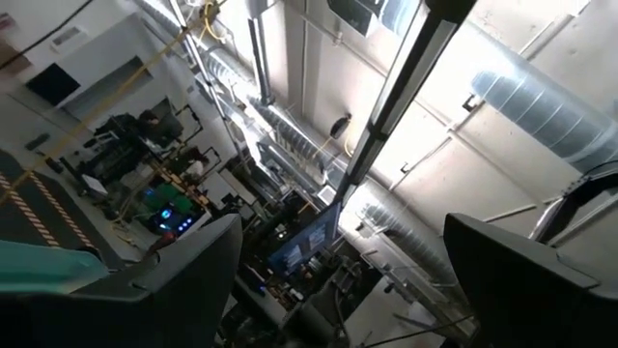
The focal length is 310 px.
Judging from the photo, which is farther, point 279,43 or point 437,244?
point 437,244

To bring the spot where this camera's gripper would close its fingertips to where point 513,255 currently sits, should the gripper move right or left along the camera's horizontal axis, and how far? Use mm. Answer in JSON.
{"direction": "right", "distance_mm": 37}

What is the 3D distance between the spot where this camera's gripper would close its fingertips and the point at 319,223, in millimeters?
1378

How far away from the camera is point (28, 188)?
114.15 inches

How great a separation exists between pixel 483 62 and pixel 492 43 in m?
0.110

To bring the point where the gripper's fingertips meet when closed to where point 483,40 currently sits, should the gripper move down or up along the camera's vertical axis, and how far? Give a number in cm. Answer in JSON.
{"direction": "up", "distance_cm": 75.6}

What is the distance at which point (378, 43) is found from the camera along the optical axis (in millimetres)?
2699

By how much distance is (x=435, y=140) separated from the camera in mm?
3209

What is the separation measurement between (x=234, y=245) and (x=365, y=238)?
5250mm

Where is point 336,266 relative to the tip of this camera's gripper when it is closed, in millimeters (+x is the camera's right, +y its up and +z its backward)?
(41, -162, -530)

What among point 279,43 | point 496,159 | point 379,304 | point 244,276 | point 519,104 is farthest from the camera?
point 379,304

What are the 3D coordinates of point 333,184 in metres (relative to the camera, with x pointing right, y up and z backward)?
(0.336, -0.103, -4.794)

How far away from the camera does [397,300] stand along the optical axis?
486.5cm

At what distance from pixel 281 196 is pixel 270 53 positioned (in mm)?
2290

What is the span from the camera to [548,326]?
6.3cm

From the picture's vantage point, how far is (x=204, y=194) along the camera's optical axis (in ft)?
15.760

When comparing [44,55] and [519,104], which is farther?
[44,55]

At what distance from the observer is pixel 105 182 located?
4170mm

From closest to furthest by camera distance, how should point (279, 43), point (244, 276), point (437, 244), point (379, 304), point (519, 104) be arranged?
point (244, 276)
point (519, 104)
point (279, 43)
point (437, 244)
point (379, 304)

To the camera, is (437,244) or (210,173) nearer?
(437,244)

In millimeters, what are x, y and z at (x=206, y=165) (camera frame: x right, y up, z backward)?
(-1650, 182, -4895)

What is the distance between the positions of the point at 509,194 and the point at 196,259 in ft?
11.517

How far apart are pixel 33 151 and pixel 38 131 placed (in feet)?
2.507

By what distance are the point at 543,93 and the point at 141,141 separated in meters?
4.438

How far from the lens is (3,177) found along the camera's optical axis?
262.7 cm

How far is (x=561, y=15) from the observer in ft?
5.416

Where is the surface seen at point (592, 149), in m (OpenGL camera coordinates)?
(1.447, 0.145, -1.594)
